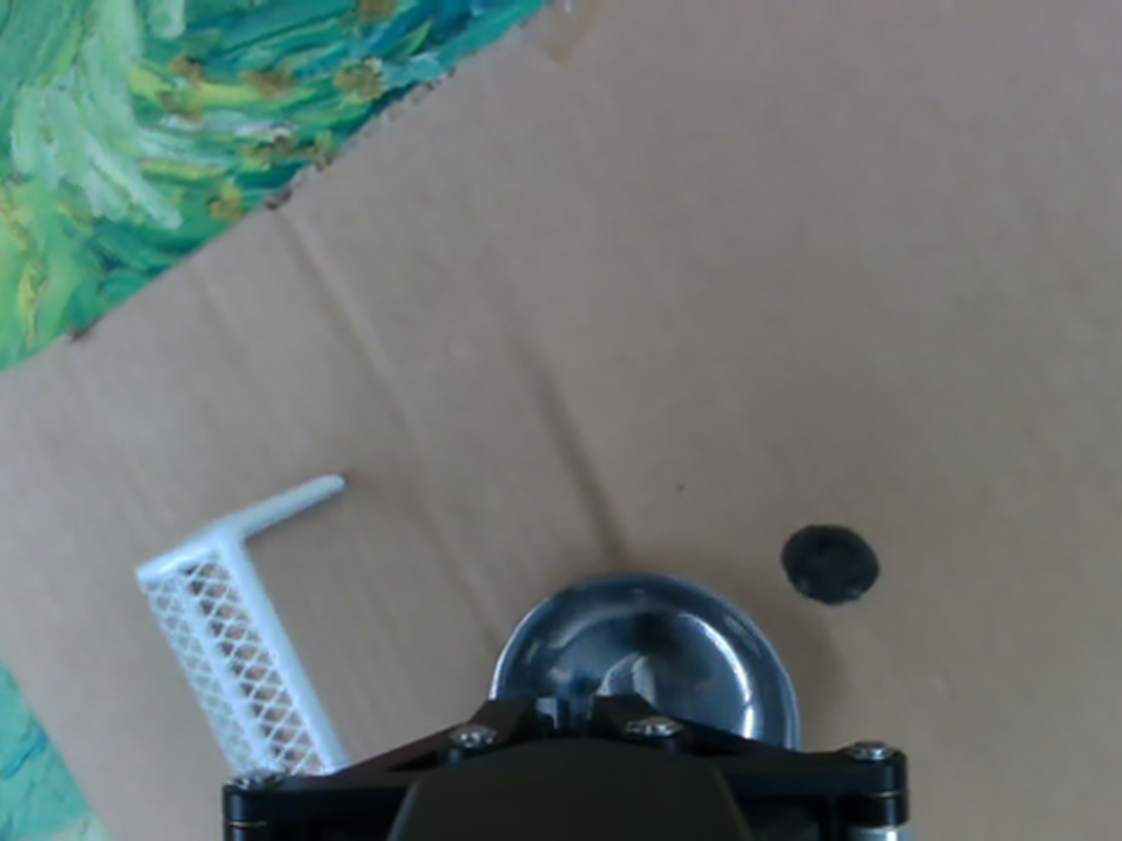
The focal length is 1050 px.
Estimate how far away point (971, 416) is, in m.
0.254
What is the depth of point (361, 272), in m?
0.282
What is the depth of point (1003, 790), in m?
0.266
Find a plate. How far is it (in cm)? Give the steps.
Pixel: (646, 664)
Opposite edges: (514, 632), (785, 670)
Apparent size = sqrt((785 - 514)^2 + (670 - 632)^2) = 274 px
Actual size: about 6.9 cm
Depth = focal length * actual size / apparent size = 1050 * 6.9 / 274 = 26.4 cm
